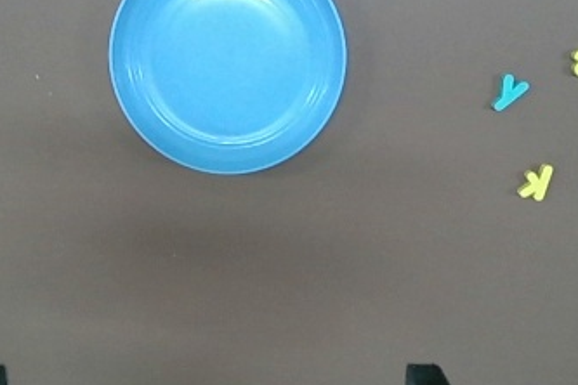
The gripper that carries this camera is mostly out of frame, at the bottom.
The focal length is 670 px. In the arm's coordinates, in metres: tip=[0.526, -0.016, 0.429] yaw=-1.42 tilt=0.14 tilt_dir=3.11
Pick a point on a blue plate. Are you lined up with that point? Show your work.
Blue plate: at (229, 47)
Spot straight below the gripper: (252, 87)
Gap right in the picture: about -0.018 m
Gap up in the picture: about 0.034 m
Picture right, in the arm's axes = (cos(yaw), sin(yaw)) = (cos(-1.42), sin(-1.42)) = (0.150, -0.989)
Picture up, in the arm's axes = (-sin(yaw), cos(yaw)) = (0.989, 0.150)
Move = gap right * picture right + gap up * picture up = -0.018 * (0.150, -0.989) + 0.034 * (0.989, 0.150) = (0.031, 0.023) m
Target = tip + move = (0.526, -0.016) + (0.031, 0.023) = (0.557, 0.007) m
Distance to move = sqrt(0.031^2 + 0.023^2) = 0.039 m
Lined up (within 0.02 m)? 0.039 >= 0.02, so no
